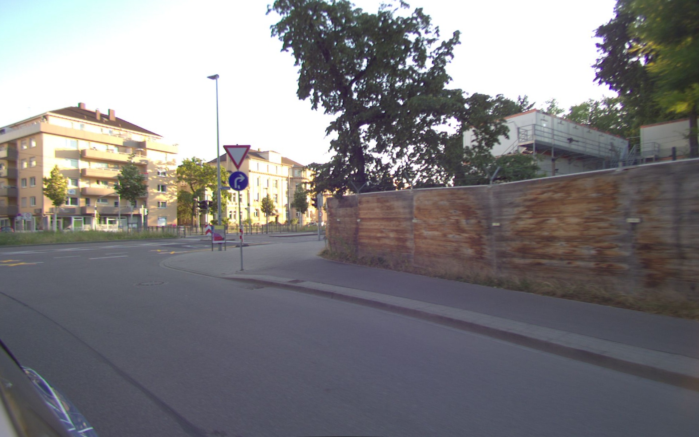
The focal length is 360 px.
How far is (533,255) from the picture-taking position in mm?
7158

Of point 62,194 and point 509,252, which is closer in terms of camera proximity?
point 509,252

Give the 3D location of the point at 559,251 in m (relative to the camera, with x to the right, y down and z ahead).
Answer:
(4.01, 0.62, 6.78)

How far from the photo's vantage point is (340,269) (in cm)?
1030

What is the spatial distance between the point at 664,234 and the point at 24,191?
230ft

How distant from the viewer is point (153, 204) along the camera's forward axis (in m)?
62.9

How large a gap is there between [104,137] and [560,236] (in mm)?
66469

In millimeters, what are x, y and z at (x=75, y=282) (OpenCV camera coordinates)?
(-6815, 1607, 9217)

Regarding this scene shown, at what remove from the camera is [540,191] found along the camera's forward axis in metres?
7.01

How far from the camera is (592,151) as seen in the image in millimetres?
30476

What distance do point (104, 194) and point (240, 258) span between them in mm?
53132

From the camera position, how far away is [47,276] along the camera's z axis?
33.2 feet

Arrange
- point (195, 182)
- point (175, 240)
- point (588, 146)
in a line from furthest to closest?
point (195, 182), point (588, 146), point (175, 240)

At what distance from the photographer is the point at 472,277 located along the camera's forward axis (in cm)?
807

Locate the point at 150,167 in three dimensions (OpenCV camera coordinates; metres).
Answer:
(-33.39, -8.30, 62.59)

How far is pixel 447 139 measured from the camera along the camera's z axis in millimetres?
12160

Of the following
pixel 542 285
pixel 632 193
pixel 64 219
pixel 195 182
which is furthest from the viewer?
pixel 195 182

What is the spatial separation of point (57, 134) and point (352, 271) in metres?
59.8

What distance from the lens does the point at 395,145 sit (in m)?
13.5

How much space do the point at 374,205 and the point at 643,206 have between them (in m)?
6.60

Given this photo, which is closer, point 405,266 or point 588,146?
point 405,266

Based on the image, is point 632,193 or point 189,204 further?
point 189,204

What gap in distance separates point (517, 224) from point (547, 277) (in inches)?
44.5
